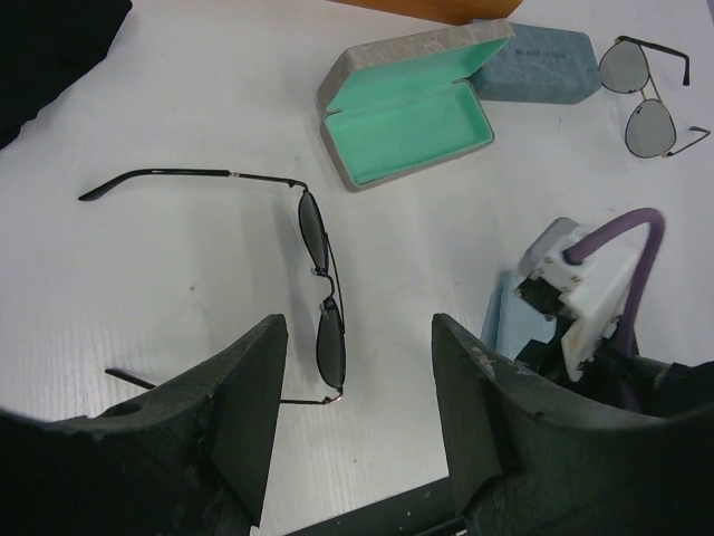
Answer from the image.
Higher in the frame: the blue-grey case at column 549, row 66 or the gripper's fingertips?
the blue-grey case at column 549, row 66

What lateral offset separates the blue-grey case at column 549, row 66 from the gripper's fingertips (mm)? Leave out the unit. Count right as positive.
190

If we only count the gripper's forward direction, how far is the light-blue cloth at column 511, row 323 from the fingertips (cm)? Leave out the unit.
13.1

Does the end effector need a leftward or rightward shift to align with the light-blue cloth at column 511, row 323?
right

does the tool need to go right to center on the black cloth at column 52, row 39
no

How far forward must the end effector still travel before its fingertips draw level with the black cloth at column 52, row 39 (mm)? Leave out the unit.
204

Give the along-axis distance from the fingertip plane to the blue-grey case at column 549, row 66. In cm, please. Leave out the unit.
34.5

